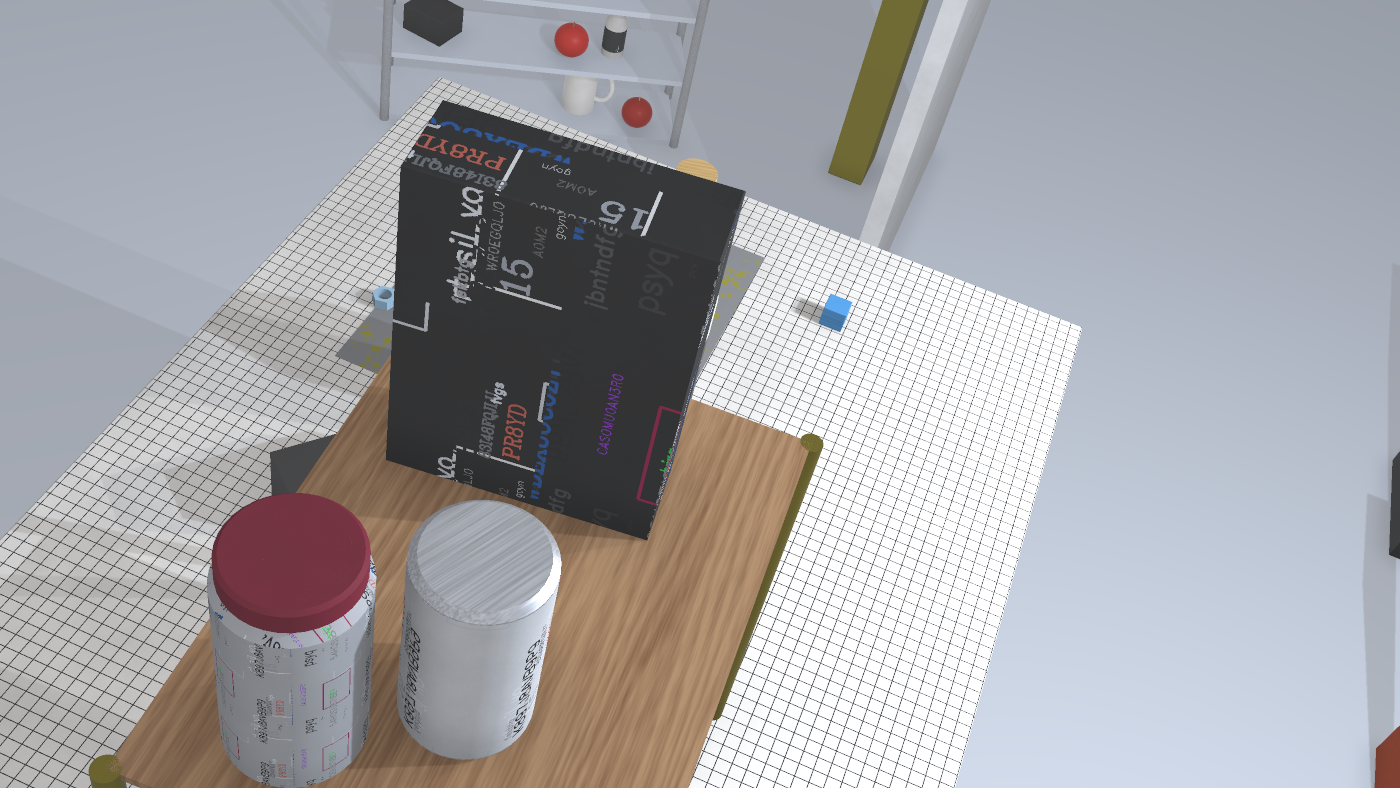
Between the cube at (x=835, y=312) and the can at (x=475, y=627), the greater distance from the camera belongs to the cube.
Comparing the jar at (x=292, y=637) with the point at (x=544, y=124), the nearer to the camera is the jar at (x=292, y=637).
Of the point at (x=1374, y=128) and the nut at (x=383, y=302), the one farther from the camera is the point at (x=1374, y=128).
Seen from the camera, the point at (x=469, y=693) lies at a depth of 0.7m.
